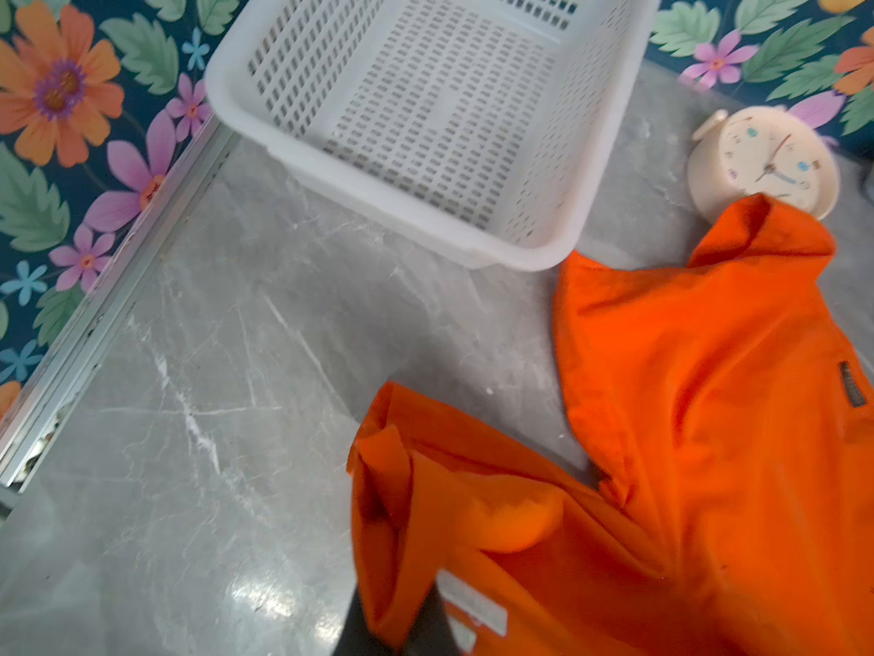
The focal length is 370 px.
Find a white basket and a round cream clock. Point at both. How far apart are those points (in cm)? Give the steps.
White basket: pixel (443, 112), depth ≈ 37.1 cm
Round cream clock: pixel (760, 151), depth ≈ 36.5 cm
Difference in the image plane ≈ 31.8 cm
Depth difference = 37.1 − 36.5 = 0.6 cm
Straight-line distance = √(difference in the image plane² + depth difference²) = √(31.8² + 0.6²) = 31.8 cm
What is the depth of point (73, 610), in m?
0.26
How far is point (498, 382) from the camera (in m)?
0.32
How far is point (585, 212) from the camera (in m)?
0.24
